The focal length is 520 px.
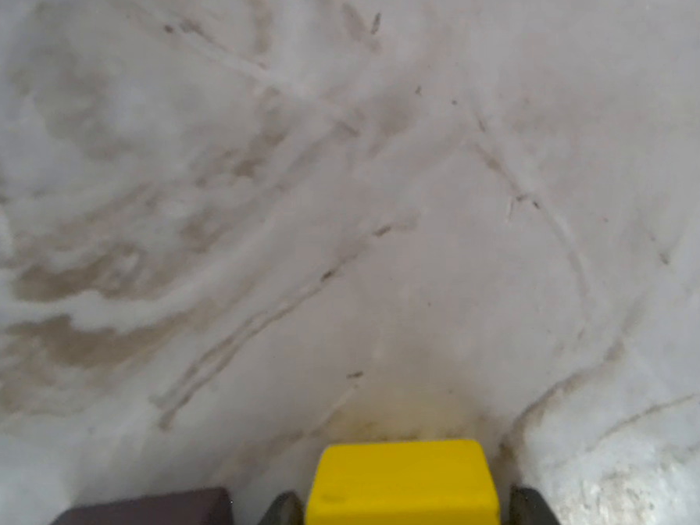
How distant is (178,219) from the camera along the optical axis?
0.097m

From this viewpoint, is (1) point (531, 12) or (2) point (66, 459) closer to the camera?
(1) point (531, 12)

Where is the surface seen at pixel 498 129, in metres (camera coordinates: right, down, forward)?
(0.026, -0.022, 0.089)

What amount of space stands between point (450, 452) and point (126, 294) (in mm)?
63

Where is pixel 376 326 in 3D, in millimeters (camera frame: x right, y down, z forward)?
(5, 11, 96)

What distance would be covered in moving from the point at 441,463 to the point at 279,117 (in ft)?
0.201

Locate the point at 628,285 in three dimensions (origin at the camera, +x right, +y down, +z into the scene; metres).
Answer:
(0.050, 0.004, 0.090)

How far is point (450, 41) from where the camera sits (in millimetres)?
88

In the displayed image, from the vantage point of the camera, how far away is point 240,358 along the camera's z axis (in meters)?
0.099

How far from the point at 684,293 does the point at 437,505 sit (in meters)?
0.055

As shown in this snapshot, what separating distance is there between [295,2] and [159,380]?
0.221ft

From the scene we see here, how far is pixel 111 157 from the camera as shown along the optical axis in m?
0.097

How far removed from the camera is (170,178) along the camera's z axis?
0.096 metres

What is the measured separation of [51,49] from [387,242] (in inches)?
2.60

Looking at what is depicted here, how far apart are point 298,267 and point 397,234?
19 mm

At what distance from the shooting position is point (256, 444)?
0.101 m

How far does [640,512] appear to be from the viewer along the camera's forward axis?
9.5 cm

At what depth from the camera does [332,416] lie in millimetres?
99

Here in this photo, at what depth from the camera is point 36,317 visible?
10.3 centimetres
